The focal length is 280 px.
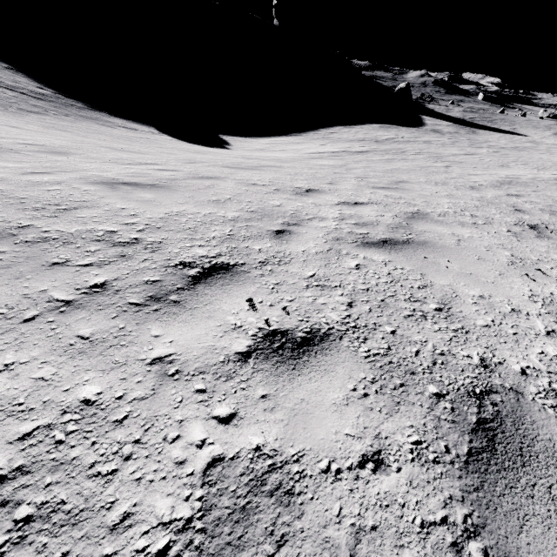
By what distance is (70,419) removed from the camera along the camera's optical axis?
1239 mm

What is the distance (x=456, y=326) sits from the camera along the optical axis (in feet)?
7.14

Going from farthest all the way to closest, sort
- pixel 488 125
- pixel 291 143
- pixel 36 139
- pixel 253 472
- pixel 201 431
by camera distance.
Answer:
pixel 488 125, pixel 291 143, pixel 36 139, pixel 201 431, pixel 253 472

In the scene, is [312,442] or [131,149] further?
[131,149]

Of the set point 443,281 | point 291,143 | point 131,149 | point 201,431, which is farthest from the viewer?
point 291,143

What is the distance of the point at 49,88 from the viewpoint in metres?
23.6

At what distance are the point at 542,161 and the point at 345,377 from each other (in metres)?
23.7

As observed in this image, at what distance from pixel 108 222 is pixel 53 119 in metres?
18.2

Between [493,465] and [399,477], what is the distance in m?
0.48

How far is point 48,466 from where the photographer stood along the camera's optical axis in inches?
42.5

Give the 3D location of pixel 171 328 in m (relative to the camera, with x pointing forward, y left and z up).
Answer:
(1.81, 0.70, -0.32)

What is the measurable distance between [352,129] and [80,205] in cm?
3717

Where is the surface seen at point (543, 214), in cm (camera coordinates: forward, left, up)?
(593, -564, 136)

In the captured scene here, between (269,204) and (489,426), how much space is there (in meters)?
3.95

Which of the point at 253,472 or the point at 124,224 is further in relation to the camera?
the point at 124,224

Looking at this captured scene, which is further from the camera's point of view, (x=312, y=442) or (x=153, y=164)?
(x=153, y=164)

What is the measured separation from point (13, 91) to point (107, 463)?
93.0ft

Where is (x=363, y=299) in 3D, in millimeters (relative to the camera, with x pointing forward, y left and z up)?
(2350, -716, -180)

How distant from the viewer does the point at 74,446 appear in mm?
1149

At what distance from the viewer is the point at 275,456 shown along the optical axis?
47.8 inches

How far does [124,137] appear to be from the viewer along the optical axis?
1454 centimetres

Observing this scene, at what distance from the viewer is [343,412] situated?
4.69 ft

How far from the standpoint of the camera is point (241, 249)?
298 centimetres
